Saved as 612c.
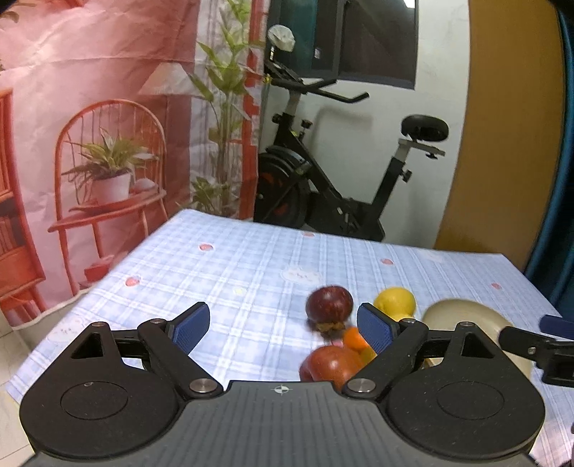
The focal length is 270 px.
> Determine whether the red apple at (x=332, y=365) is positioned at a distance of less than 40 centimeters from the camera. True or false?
True.
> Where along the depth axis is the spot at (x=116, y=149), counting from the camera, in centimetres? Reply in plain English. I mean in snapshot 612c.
68.1 centimeters or so.
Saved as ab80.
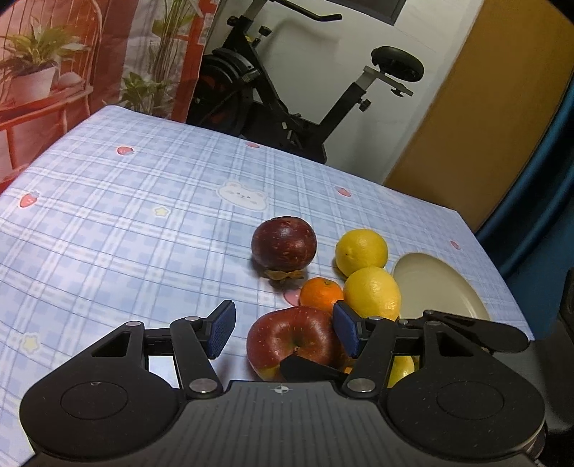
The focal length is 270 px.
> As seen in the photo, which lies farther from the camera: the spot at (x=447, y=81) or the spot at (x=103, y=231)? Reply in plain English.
That would be the spot at (x=447, y=81).
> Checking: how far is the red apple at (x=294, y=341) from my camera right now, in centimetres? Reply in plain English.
14.0 centimeters from the camera.
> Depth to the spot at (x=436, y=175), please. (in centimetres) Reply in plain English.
Estimated at 61.0 centimeters.
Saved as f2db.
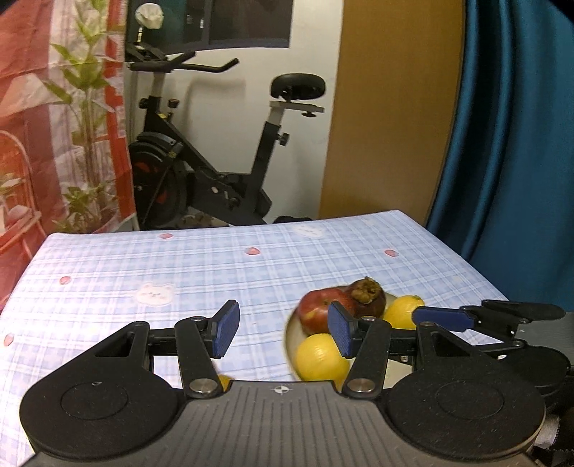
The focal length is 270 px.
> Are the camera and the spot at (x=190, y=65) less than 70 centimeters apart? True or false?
False.
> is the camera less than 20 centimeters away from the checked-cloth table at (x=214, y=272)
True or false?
False.
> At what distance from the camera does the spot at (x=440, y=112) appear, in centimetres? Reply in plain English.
Somewhere near 51.6 centimeters.
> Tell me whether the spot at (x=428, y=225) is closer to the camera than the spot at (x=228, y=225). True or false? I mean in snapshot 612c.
False.
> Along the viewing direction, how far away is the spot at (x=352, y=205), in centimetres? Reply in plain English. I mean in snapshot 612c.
Looks like 117.6 centimeters.
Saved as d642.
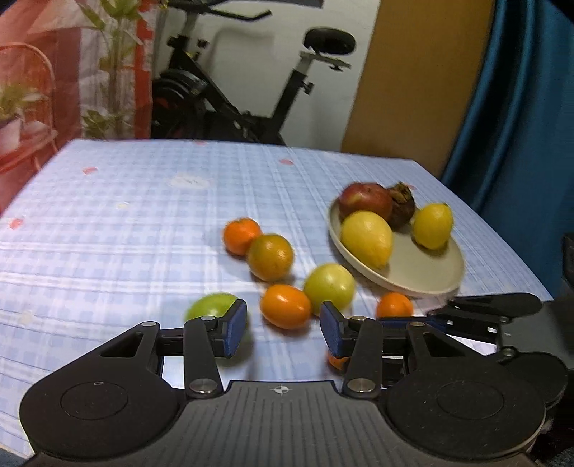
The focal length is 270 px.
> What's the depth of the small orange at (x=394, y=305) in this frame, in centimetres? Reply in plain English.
I'd say 21.4 centimeters.
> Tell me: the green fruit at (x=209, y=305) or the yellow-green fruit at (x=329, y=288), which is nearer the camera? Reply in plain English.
The closer one is the green fruit.
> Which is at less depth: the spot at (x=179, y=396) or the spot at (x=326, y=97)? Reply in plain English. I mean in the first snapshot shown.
The spot at (x=179, y=396) is nearer the lens.
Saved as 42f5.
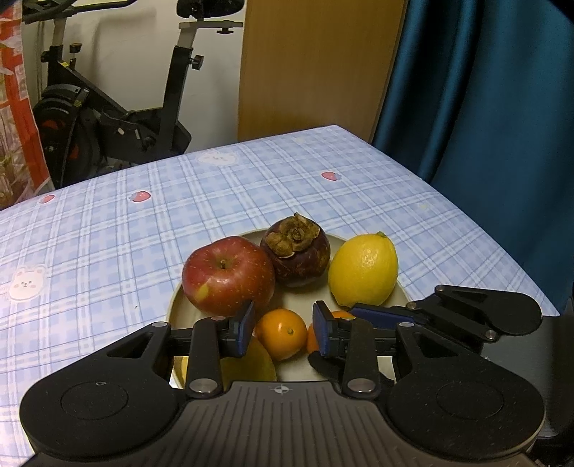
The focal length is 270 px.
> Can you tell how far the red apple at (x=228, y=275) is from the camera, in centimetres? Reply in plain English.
Roughly 16.5 centimeters from the viewpoint.
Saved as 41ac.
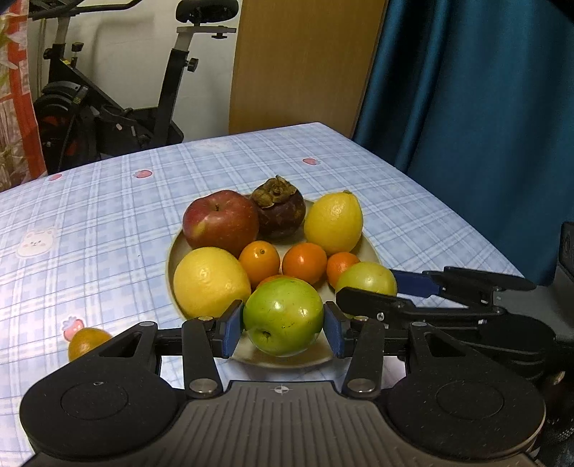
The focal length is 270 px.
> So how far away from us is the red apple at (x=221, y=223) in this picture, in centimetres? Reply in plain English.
Around 20.3 centimeters.
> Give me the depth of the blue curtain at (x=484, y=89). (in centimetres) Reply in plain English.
29.6 centimeters.
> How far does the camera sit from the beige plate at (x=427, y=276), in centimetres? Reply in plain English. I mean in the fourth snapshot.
The beige plate at (x=427, y=276) sits about 28.2 centimeters away.
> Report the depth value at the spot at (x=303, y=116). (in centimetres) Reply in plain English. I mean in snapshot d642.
Roughly 125.1 centimeters from the viewpoint.
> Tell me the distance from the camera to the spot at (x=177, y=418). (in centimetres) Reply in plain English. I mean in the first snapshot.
About 4.7 centimeters.
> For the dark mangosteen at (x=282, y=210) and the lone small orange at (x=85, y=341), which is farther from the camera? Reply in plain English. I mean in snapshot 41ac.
Looks like the dark mangosteen.
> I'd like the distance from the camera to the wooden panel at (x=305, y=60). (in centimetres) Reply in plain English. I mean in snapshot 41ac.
It's 49.0 centimeters away.
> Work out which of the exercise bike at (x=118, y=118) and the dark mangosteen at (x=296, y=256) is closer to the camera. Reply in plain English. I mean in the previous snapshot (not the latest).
The dark mangosteen.
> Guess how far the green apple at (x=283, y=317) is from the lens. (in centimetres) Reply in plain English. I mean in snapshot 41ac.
Close to 12.4 centimeters.
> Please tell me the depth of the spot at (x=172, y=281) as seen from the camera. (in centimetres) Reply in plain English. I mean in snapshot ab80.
The camera is 21.0 centimeters from the spot at (x=172, y=281).
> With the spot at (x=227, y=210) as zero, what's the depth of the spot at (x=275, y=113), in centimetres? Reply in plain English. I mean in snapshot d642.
by 68.1 centimeters
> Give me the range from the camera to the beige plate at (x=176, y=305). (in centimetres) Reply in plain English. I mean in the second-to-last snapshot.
The camera is 18.0 centimeters from the beige plate at (x=176, y=305).
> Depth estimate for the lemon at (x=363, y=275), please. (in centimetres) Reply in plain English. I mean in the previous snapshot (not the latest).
18.4 centimeters from the camera.
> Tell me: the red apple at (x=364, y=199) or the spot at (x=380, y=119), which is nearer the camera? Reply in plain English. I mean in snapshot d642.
Looks like the red apple at (x=364, y=199).
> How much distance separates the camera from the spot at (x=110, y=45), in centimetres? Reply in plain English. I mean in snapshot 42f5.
Roughly 75.9 centimeters from the viewpoint.
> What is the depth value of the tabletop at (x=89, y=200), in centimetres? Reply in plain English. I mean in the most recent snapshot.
It's about 28.0 centimeters away.
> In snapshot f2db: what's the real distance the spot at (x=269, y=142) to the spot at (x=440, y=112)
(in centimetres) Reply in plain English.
Somewhere around 63.3 centimeters.
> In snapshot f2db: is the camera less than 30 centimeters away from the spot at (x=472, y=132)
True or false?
False.
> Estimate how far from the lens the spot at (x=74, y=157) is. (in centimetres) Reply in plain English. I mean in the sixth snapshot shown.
I'd say 87.4 centimeters.
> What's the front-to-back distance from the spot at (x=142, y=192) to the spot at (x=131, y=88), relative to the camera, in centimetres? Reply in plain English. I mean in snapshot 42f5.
My estimate is 62.0 centimeters.
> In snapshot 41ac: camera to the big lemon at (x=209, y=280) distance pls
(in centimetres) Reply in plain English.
The camera is 16.6 centimeters from the big lemon at (x=209, y=280).
